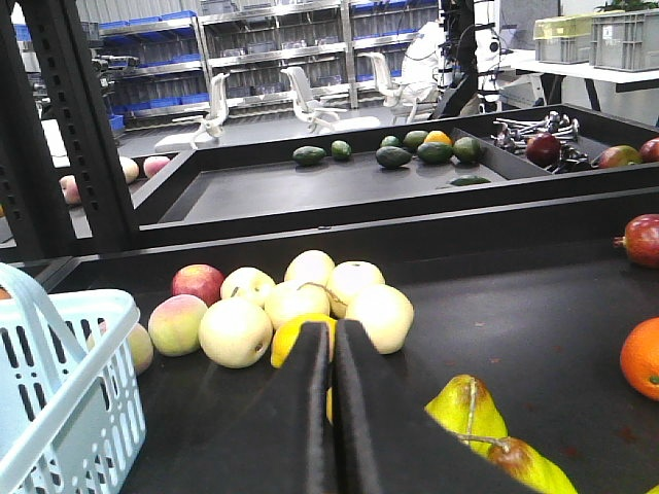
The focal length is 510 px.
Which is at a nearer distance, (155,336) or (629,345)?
(629,345)

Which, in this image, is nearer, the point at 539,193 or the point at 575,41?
the point at 539,193

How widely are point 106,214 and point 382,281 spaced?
47.4cm

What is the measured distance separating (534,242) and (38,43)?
0.812 m

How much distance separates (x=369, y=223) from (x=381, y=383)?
0.740 m

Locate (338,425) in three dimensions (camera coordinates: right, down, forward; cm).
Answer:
(0.2, 3.9, 10.3)

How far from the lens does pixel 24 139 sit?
0.838 metres

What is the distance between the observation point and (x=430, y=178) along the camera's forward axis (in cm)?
125.1

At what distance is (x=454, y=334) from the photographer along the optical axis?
62.2 cm

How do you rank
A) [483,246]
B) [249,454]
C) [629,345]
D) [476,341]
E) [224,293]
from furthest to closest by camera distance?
[483,246] → [224,293] → [476,341] → [629,345] → [249,454]

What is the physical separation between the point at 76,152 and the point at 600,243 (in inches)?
32.80

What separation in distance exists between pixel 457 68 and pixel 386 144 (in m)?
1.189

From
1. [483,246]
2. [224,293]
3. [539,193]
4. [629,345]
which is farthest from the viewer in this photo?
[539,193]

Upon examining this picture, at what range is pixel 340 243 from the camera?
2.695 ft

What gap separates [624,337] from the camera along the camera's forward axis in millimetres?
580

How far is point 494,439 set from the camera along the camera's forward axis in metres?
0.352

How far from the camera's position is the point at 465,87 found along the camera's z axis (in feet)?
8.044

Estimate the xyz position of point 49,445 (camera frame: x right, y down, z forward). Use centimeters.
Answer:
(-18.4, 14.2, 34.1)

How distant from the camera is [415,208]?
0.918 metres

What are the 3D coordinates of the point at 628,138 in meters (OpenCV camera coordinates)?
(0.733, -0.226, 1.252)

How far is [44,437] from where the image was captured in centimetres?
32.3

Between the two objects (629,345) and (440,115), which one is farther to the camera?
(440,115)

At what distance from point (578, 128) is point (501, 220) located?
786 mm
